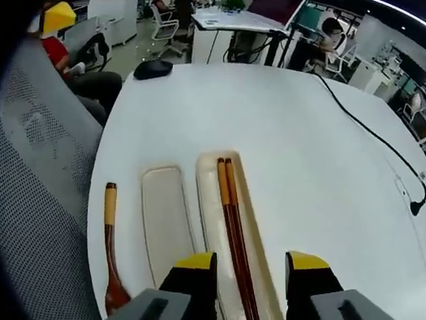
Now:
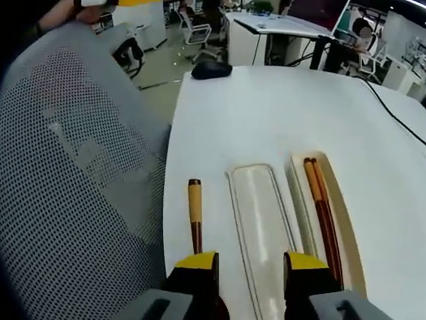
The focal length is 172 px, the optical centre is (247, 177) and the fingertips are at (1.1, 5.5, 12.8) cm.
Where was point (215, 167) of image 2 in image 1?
[132, 169]
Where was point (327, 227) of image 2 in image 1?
[233, 231]
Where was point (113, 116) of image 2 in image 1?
[48, 122]
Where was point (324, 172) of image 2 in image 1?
[237, 173]
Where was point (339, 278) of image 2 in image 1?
[248, 282]
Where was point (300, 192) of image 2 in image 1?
[200, 195]
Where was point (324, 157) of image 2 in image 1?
[238, 158]
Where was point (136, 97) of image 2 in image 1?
[71, 100]
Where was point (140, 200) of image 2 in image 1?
[72, 197]
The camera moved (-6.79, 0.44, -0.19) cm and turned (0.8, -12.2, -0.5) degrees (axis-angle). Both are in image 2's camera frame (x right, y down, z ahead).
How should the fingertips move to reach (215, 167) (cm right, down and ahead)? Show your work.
Match in image 1: (132, 169)
Lens distortion: too large to triangulate
Depth ≈ 22.0 cm
Right of the camera = (x - centre x) · depth / focal length = (215 - 247) · 22.0 / 172 = -4.1 cm
Down from the camera = (y - centre y) · depth / focal length = (167 - 177) · 22.0 / 172 = -1.3 cm
Offset = (right, down, depth) - fingertips = (-4.1, -1.3, 22.0) - (1.1, 5.5, 12.8) = (-5.2, -6.8, 9.2) cm
Between the fingers? no
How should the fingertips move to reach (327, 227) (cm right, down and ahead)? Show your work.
Match in image 1: (233, 231)
Lens distortion: too large to triangulate
Depth ≈ 17.1 cm
Right of the camera ≈ 8.9 cm
Down from the camera ≈ 5.6 cm
Offset = (right, down, depth) - fingertips = (8.9, 5.6, 17.1) - (1.1, 5.5, 12.8) = (7.8, 0.1, 4.3) cm
Between the fingers? no
